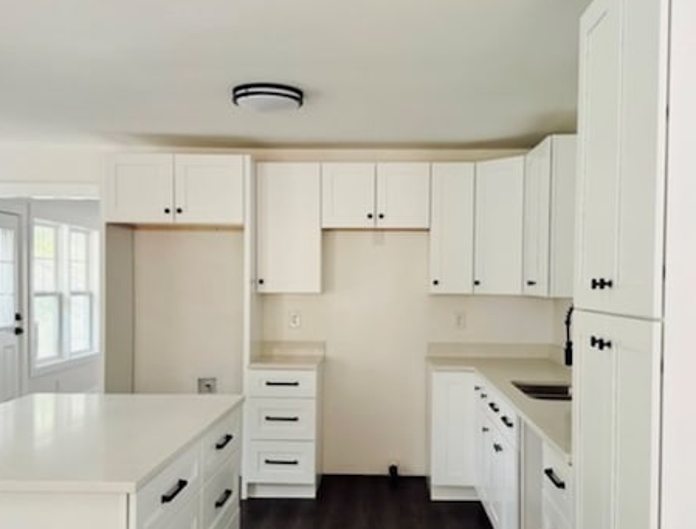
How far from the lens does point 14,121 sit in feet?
12.7

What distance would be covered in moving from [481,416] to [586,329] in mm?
2081

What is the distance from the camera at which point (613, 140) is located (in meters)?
1.74

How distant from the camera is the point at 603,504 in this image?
1711mm

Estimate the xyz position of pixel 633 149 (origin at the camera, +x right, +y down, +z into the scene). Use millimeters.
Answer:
(665, -266, 1602)

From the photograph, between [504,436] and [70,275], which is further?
[70,275]

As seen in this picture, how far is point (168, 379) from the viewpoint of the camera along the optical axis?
183 inches

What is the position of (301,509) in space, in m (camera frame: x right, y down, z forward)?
(-0.28, 1.50, 3.90)

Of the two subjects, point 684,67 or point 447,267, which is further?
point 447,267

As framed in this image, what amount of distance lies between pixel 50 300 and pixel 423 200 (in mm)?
4023

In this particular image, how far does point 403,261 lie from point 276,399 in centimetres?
135

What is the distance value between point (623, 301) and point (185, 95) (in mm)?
2471

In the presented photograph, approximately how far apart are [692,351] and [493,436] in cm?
211

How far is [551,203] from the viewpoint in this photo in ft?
12.2

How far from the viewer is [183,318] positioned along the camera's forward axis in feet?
15.3

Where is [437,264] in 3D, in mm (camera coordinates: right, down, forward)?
(590, 4, 4381)

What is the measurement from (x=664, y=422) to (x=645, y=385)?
0.30ft

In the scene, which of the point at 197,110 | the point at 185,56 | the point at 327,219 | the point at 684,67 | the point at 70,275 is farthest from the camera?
the point at 70,275

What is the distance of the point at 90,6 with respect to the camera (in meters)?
2.27

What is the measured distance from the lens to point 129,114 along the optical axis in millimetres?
3696

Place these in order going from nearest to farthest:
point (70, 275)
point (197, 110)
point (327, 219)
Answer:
point (197, 110) < point (327, 219) < point (70, 275)

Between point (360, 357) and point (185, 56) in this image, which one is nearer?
point (185, 56)

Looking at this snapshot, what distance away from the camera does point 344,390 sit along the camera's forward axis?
4.65m
